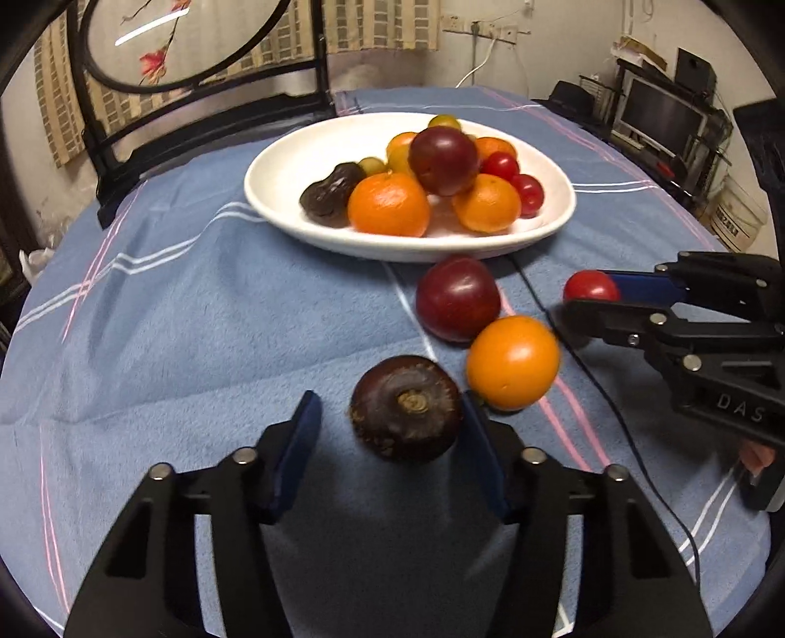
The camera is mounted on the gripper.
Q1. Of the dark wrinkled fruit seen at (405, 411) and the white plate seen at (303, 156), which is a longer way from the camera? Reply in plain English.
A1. Of the dark wrinkled fruit seen at (405, 411) and the white plate seen at (303, 156), the more remote from the camera is the white plate.

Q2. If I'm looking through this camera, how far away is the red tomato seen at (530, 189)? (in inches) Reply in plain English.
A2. Relative to the camera, the red tomato seen at (530, 189) sits at a depth of 7.0 inches.

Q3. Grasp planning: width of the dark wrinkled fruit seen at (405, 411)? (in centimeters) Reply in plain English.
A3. The breadth of the dark wrinkled fruit seen at (405, 411) is about 4.0 centimeters.

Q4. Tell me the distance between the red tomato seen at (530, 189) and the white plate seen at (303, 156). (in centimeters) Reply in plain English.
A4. As the crow flies, the red tomato seen at (530, 189) to the white plate seen at (303, 156) is 19.6 centimeters.

